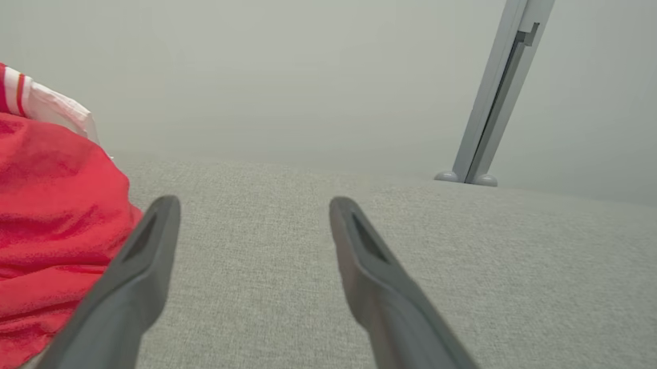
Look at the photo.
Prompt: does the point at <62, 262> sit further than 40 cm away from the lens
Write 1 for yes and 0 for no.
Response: 0

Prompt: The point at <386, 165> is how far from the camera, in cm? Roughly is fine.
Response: 75 cm

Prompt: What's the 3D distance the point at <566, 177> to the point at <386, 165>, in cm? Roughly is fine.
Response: 31 cm

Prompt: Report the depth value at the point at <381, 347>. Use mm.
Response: 73 mm

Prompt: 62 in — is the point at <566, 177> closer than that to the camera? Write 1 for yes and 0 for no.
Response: 1

